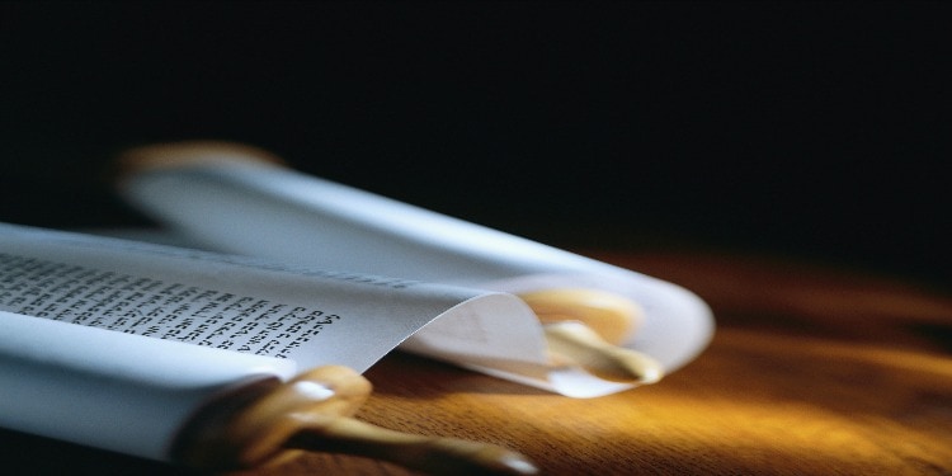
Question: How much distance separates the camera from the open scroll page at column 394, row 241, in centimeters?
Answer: 58.8 cm

